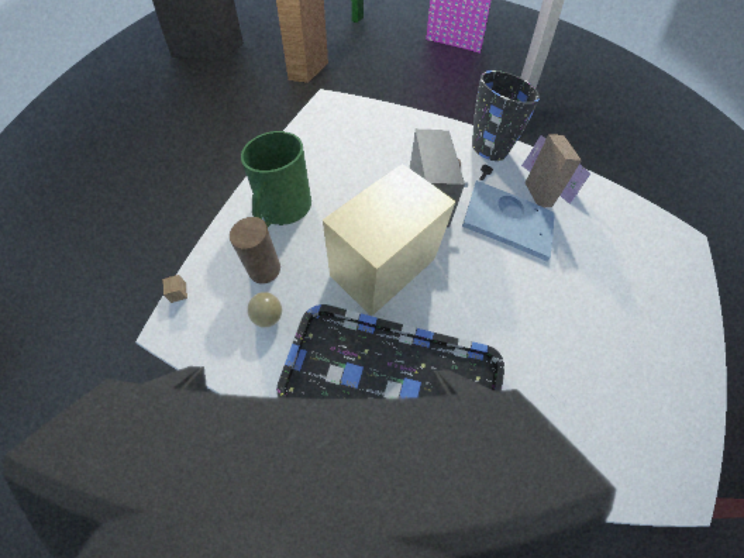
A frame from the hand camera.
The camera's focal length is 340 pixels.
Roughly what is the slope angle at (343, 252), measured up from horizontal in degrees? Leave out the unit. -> 90
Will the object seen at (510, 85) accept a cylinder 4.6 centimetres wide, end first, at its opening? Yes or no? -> yes
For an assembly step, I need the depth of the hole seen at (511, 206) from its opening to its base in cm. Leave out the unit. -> 0.8
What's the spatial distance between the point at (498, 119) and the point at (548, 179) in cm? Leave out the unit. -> 11.4
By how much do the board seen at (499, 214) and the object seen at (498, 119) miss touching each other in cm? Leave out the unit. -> 6.8
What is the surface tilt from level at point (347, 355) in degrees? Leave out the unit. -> 0
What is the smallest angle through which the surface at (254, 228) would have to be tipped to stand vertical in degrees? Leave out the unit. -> 90
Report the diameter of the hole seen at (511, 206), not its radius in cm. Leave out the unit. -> 4.3
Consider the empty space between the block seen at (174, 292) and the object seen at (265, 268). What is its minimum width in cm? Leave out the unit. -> 8.6
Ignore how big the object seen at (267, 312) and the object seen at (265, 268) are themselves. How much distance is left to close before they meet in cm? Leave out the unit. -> 2.4
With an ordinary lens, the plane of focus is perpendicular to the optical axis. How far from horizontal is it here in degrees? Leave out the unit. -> 28
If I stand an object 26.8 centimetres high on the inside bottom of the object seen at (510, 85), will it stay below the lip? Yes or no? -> no
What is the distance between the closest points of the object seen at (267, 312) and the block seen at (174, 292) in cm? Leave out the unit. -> 9.4
